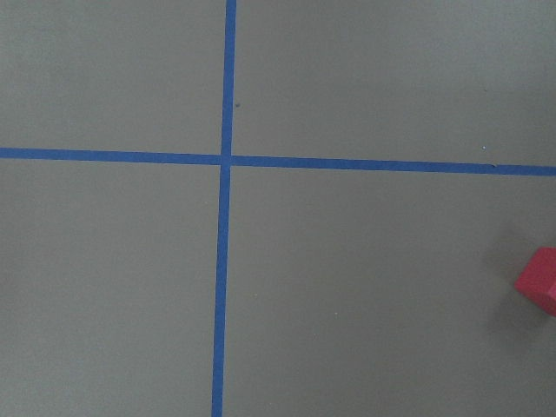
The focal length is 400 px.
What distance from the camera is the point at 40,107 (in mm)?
396

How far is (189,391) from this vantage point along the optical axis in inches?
15.28

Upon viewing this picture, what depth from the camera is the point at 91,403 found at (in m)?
0.385

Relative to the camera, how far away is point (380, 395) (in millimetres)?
393

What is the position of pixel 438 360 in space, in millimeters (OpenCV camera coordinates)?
(158, 149, 397)

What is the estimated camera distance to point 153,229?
394 mm

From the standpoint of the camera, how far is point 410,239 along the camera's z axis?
40.1cm

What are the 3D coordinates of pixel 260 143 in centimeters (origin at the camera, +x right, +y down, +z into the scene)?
(-1.8, -6.6, 40.1)

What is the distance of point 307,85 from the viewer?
1.328ft

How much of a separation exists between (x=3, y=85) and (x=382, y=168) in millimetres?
385

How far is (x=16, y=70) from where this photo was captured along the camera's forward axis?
397 mm

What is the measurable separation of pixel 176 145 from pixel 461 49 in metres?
0.305

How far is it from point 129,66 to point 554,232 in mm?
457

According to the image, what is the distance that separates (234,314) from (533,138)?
1.146 feet

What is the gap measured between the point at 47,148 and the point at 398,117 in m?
0.349

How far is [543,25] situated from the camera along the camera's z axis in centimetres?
41.5

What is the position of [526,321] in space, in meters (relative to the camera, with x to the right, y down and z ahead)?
(0.248, 0.111, 0.401)

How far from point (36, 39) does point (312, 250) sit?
1.133 ft
